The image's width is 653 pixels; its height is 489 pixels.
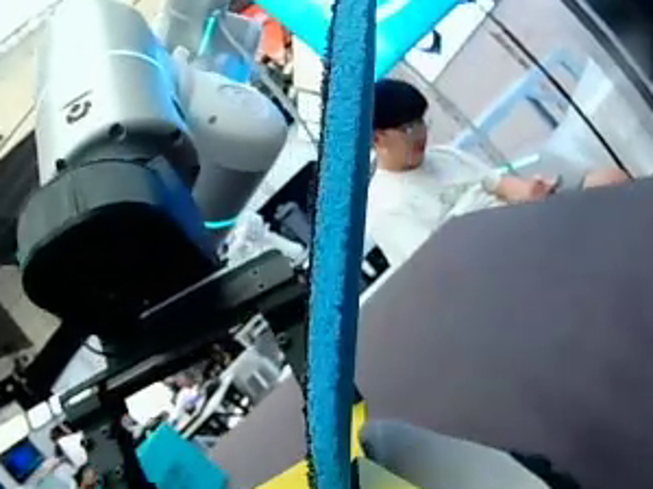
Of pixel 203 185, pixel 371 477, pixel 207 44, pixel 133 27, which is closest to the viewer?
pixel 371 477

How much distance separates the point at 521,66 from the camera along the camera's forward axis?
11.060 ft

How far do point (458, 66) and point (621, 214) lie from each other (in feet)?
12.292

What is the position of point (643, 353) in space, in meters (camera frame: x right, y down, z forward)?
(0.180, 0.058, 0.212)

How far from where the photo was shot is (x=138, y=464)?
0.177 m

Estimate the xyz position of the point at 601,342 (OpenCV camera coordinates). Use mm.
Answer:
(178, 60, 255)

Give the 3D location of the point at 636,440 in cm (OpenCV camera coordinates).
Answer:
(14.9, 9.1, 16.9)

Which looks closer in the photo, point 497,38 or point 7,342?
point 497,38

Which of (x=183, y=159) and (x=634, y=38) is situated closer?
(x=183, y=159)

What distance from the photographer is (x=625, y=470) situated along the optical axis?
16.0 cm

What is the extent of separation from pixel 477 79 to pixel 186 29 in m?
3.586

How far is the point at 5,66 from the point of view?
4297mm

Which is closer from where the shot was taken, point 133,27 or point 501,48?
point 133,27

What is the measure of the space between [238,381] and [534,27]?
291.6cm

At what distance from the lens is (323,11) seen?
1.533 m

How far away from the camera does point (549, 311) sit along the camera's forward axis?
1.121ft

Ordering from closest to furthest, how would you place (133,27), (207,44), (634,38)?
1. (133,27)
2. (207,44)
3. (634,38)

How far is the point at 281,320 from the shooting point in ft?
0.627

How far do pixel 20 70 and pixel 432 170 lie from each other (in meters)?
5.261

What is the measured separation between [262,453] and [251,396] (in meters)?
1.907

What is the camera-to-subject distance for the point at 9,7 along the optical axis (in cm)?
389.7

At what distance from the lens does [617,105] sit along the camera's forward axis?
1.562 metres

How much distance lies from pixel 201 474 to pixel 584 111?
1.905 metres
